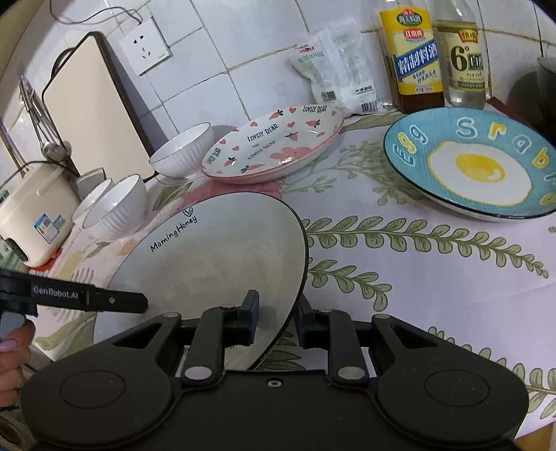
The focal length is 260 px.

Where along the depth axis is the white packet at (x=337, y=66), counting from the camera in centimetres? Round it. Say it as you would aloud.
Thirty-one centimetres.
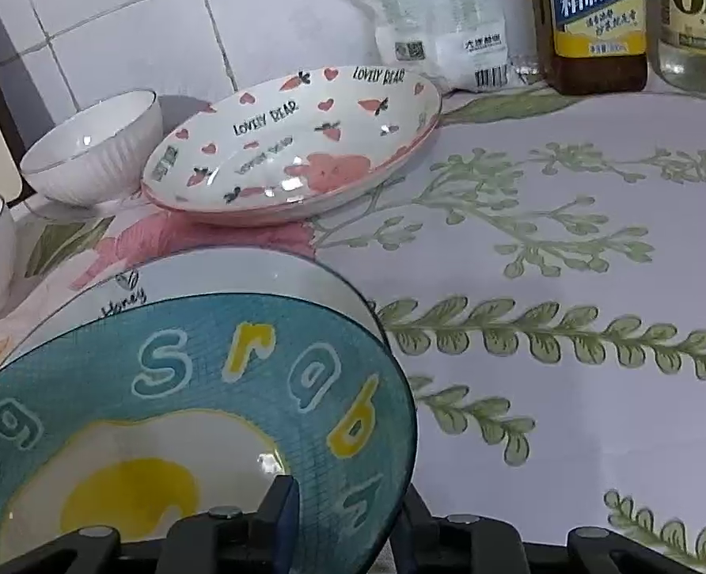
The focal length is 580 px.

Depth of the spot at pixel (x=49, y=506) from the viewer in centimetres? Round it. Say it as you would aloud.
Nineteen centimetres.
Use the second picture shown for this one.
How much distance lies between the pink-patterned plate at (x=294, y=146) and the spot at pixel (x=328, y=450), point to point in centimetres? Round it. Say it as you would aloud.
Twenty-nine centimetres.
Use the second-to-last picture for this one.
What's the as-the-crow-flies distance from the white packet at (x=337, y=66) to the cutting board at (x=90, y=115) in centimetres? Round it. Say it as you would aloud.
Fifty-two centimetres.
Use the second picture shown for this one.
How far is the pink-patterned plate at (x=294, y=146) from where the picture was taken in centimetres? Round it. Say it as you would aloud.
Forty-two centimetres.
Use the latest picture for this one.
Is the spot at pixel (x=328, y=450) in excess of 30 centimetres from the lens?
No.
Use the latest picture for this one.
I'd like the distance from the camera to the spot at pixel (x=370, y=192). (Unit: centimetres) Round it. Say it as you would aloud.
Thirty-six centimetres.
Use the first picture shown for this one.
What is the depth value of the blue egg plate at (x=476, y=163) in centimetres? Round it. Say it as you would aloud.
Nineteen centimetres.
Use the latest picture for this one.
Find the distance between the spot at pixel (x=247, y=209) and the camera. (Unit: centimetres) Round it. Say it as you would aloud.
Thirty-three centimetres.
